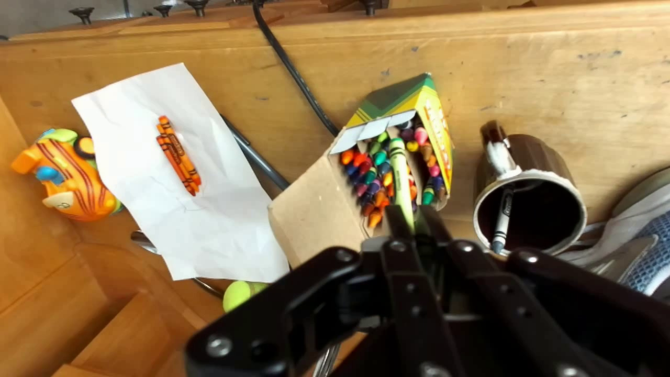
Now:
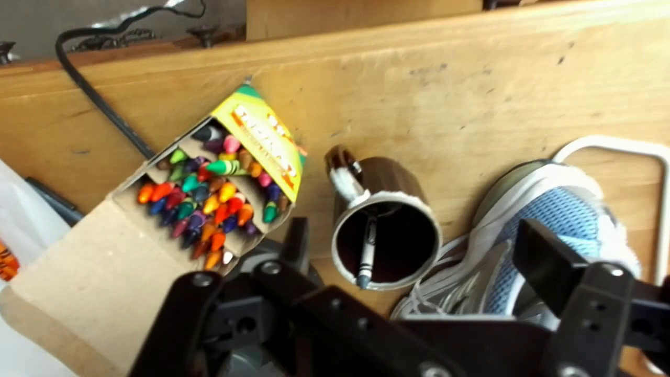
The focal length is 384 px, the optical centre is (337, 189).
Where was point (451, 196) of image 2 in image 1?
[594, 183]
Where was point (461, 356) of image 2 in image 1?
on the gripper
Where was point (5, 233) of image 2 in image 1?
[196, 156]
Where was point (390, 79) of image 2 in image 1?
[554, 61]
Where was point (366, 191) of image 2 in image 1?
[518, 167]
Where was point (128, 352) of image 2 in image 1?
hidden
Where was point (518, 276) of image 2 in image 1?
[661, 271]
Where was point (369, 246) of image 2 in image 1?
[505, 216]
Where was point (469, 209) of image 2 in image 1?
[609, 199]
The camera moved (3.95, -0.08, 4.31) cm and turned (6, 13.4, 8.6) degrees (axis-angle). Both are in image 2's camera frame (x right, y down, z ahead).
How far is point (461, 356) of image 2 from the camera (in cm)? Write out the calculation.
Match in image 1: it moves with the camera, so can't triangulate
Depth by eye ≈ 8.3 cm
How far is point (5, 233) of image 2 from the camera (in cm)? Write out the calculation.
Match in image 1: (196, 156)
Lens distortion: small
With the camera's turn undone = (196, 156) rotated by (-6, -13.4, -8.6) degrees = (82, 226)
Shift in x = 82 − 5 = 77 px
Pixels from centre = 82 − 337 = -255 px
Depth = (focal length × move right − pixels from centre × move ahead) / shift = (384 × 3.95 − (-255) × 4.31) / 77 = (1516.8 − (-1099.05)) / 77 = 2615.85 / 77 = 34.0 cm
